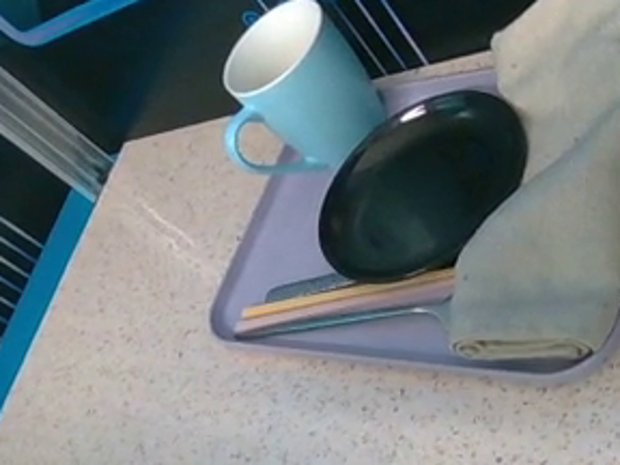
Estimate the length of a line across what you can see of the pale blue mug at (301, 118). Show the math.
True size ≈ 11.5 cm
Endpoints: (246, 33), (334, 168)
Size in the image = √((334 − 246)² + (168 − 33)²) = 161 px
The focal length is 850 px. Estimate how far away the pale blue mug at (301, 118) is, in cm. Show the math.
Distance = focal length × true size / size in the image = 850 × 11.5 / 161 = 60.7 cm
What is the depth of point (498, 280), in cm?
44.3
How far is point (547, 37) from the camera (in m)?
0.510
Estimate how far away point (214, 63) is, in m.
0.721
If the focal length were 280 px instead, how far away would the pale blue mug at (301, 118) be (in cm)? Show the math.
Distance = focal length × true size / size in the image = 280 × 11.5 / 161 = 20.0 cm
